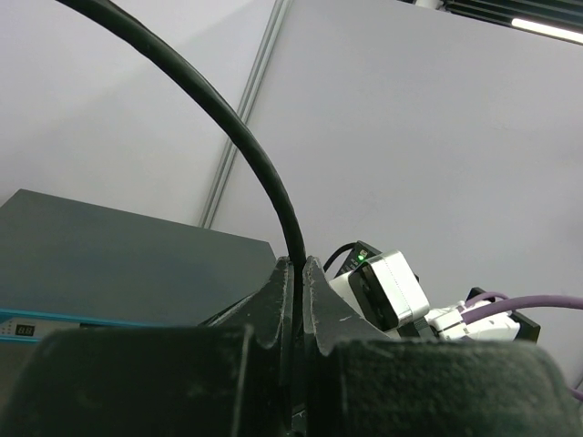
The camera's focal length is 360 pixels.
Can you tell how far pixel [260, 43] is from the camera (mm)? About 979mm
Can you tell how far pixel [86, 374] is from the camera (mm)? About 32mm
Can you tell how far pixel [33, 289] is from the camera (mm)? About 401mm
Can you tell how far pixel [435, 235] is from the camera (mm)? About 832mm
